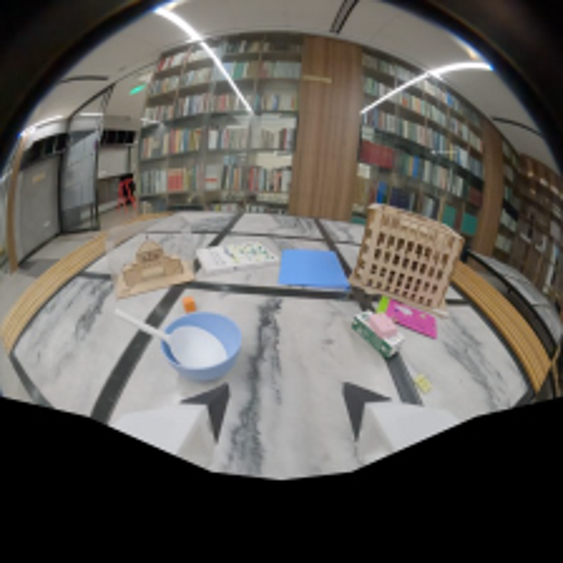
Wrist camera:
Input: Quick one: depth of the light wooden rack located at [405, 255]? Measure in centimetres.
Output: 60.7
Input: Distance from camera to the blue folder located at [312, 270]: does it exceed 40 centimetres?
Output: yes
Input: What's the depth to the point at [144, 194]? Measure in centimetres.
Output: 220.4
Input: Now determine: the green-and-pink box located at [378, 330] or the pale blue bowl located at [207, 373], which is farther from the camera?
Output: green-and-pink box
